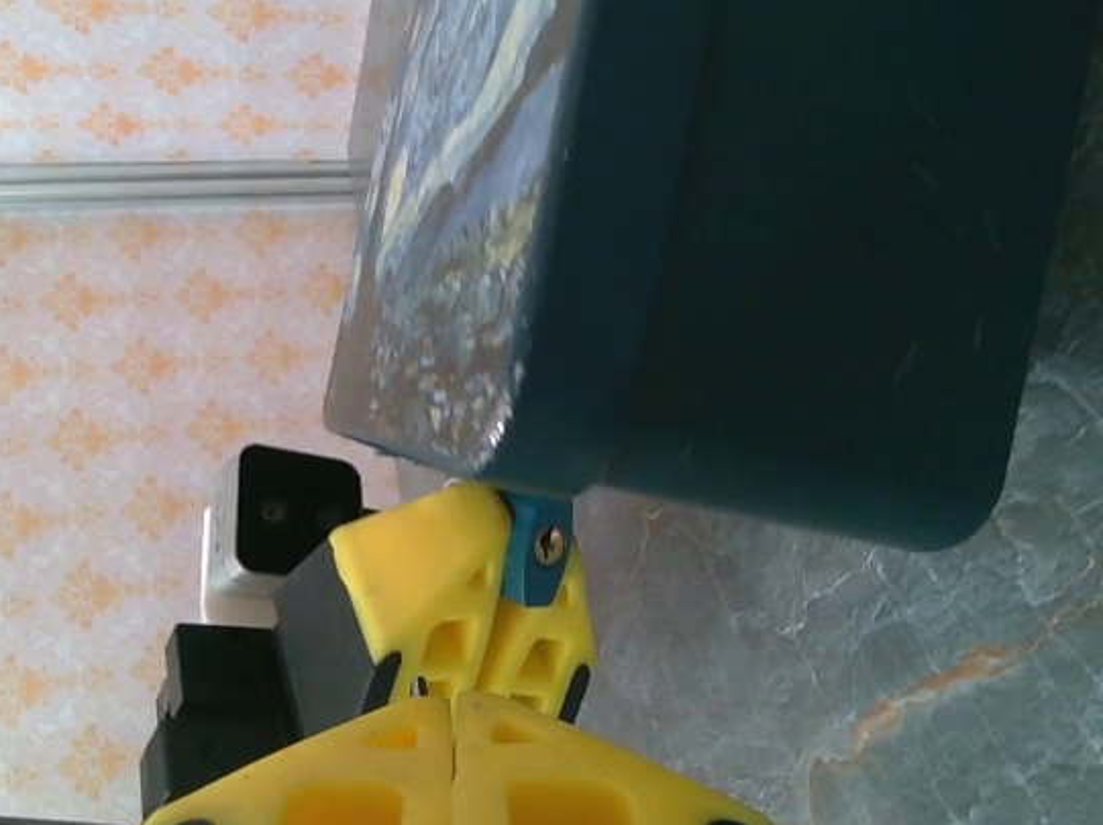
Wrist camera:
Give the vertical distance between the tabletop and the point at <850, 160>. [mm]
Its height is 59 mm.
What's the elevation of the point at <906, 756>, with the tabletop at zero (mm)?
It's 0 mm up.
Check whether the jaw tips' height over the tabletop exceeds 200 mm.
Nope
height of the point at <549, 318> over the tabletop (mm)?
It's 98 mm up.
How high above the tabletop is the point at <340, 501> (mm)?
It's 105 mm up.
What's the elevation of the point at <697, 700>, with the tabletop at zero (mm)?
It's 0 mm up.
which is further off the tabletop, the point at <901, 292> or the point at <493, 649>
It's the point at <493, 649>.
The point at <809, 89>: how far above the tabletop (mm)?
Its height is 65 mm.
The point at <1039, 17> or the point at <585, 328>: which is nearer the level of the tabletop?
The point at <1039, 17> is lower.
